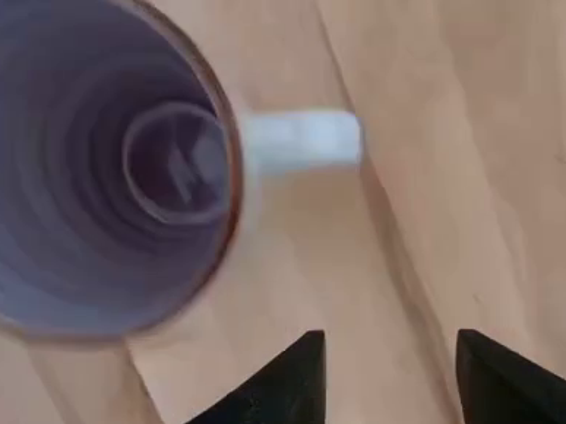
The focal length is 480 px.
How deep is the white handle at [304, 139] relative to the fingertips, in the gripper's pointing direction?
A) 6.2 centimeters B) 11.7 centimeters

B

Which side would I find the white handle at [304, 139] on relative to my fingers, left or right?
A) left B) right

A

